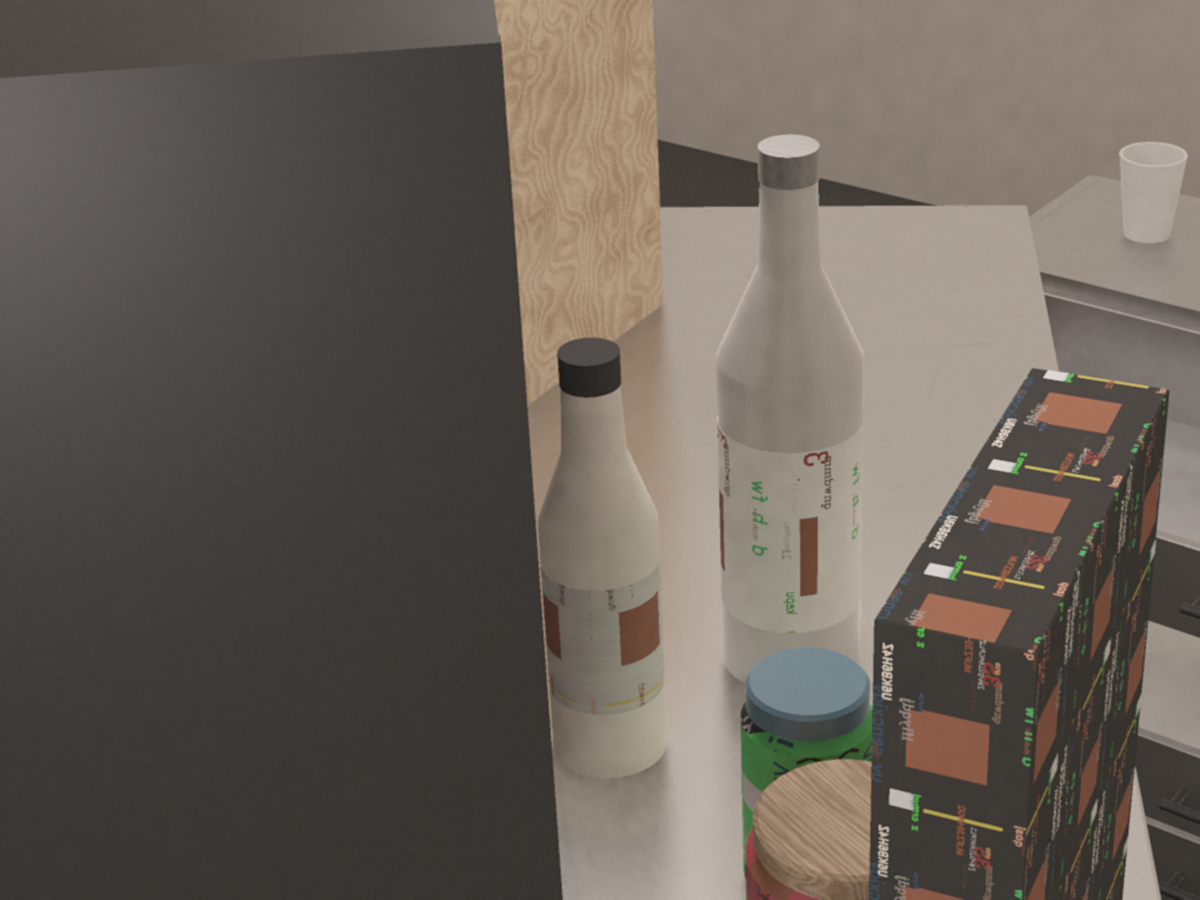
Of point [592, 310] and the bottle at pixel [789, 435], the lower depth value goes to the bottle at pixel [789, 435].
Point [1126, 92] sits 3.51 meters from the camera.
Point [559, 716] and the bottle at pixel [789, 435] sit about 0.19 meters from each other.
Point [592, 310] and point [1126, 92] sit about 2.22 meters from each other.
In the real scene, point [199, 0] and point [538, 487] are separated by 0.72 meters, point to point.
